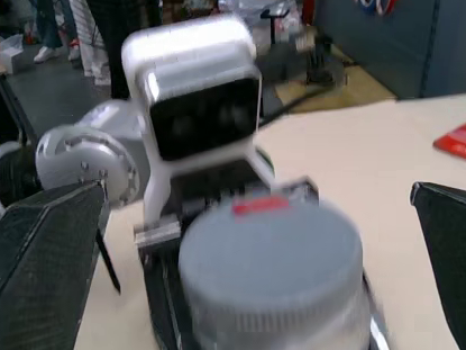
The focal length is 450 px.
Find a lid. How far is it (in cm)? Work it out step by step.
Position in the image: (271, 263)
Endpoints: (180, 270), (361, 259)
Apparent size = sqrt((361 - 180)^2 + (270 - 259)^2) = 181 px
Actual size ≈ 4.3 cm
Depth = focal length * actual size / apparent size = 450 * 4.3 / 181 = 10.7 cm
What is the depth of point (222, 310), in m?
0.098
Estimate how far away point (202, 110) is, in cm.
16.4
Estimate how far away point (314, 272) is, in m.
0.099
